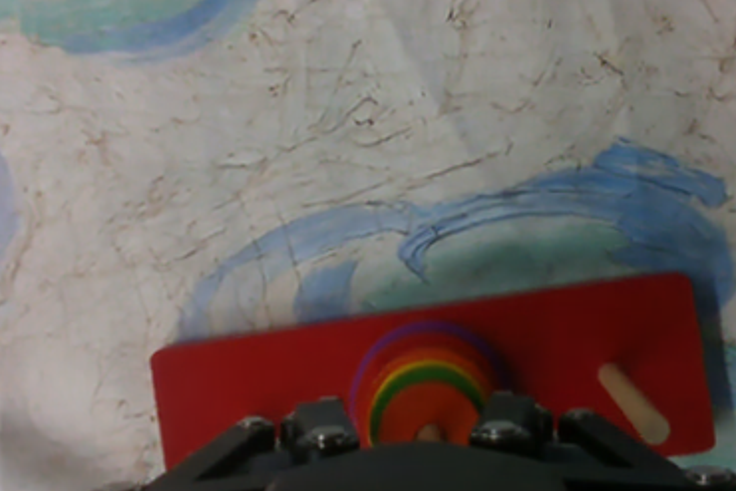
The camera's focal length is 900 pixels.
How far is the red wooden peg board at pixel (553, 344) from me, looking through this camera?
29 centimeters
